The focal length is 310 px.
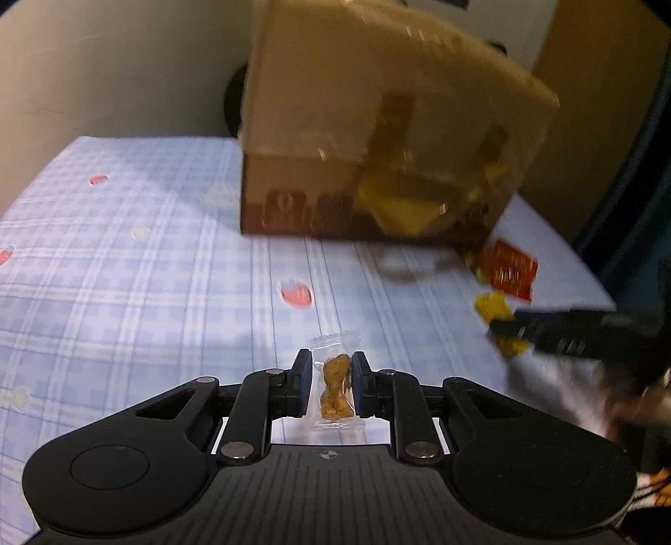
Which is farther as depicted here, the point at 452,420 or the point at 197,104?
the point at 197,104

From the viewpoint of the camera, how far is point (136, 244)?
0.238 meters

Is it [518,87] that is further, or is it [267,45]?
[518,87]

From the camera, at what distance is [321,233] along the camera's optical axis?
290 mm

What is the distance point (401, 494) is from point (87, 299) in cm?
24.9

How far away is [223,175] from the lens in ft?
1.144

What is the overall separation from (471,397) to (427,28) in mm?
223

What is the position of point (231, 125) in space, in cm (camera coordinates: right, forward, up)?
(-45.1, 120.5, 68.1)

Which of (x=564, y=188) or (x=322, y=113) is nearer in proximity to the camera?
(x=322, y=113)

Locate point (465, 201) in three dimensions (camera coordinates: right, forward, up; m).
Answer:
(0.120, 0.260, 0.071)

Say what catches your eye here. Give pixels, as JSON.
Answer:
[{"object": "clear-wrapped brown snack", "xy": [334, 388]}]

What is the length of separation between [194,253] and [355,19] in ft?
0.727

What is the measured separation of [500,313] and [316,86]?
0.258 meters

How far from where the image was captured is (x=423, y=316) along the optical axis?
0.262 metres

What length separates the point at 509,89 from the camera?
0.647ft

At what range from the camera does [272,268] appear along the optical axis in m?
0.258

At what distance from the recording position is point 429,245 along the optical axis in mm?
335

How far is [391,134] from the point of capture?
221 millimetres
